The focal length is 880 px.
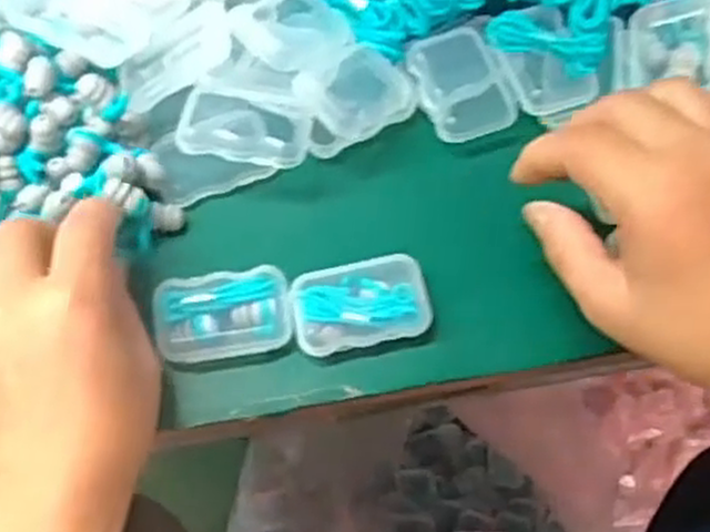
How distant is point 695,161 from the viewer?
0.303m

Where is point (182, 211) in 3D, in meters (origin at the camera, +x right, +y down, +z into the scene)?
(-0.077, -0.023, 0.394)

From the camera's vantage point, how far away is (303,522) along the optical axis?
77.9cm

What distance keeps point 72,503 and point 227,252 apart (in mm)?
146

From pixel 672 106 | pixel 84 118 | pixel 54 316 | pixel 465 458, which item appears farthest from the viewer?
pixel 465 458

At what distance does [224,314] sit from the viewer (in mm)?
365

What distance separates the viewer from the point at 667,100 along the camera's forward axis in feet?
1.102

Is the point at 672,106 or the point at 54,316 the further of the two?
the point at 672,106

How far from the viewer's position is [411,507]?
814 mm

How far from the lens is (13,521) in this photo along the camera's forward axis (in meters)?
0.292

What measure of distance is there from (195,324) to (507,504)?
54.1 cm

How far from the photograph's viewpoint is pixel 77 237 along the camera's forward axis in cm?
32.3

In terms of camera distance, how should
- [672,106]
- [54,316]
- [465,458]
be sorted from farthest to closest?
[465,458] > [672,106] > [54,316]

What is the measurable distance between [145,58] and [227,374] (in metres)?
0.148

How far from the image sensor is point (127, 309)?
34.1cm

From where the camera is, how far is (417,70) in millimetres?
421

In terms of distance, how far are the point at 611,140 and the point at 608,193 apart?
0.86 inches

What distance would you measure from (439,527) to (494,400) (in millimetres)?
219

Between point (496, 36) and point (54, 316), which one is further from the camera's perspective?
point (496, 36)

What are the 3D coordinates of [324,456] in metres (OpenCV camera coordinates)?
(-0.030, 0.187, 0.843)

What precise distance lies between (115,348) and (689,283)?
0.199 m

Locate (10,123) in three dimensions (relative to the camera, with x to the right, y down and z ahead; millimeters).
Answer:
(-147, -59, 383)
